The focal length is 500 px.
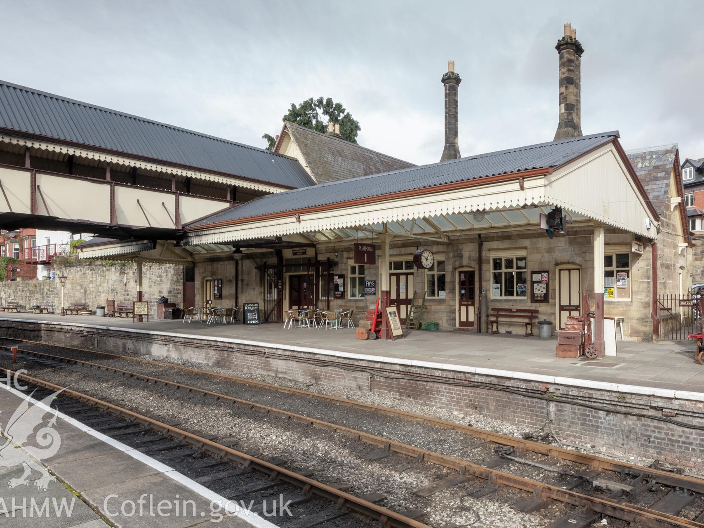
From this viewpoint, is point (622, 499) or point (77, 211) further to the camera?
point (77, 211)

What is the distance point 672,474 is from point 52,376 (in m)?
13.4

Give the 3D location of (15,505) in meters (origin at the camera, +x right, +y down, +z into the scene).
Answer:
(-3.03, 2.17, 4.48)

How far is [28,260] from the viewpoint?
41.7 metres

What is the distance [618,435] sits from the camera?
22.9 ft

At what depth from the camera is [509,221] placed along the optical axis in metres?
13.7

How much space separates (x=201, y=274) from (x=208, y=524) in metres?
21.4

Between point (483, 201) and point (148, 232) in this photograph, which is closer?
point (483, 201)

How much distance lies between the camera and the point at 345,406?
915cm

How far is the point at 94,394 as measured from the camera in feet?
34.8

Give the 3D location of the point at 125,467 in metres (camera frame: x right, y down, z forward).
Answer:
(-2.46, 2.21, 5.41)

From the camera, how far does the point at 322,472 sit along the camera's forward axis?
604cm

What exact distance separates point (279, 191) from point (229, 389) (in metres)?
12.5

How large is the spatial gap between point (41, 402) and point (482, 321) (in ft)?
37.3

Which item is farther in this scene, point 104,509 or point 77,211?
point 77,211

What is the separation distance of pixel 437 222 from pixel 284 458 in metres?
9.66

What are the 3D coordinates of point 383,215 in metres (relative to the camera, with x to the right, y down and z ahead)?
(0.72, -1.12, 11.54)

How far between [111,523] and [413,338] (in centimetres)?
1040

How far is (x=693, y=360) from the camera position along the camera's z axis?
31.9 feet

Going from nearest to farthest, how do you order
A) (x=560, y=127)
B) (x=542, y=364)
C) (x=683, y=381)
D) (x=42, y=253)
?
1. (x=683, y=381)
2. (x=542, y=364)
3. (x=560, y=127)
4. (x=42, y=253)

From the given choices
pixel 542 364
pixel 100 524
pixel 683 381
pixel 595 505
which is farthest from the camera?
pixel 542 364

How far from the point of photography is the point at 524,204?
9.09 meters

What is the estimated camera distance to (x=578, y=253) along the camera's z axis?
13.6 meters
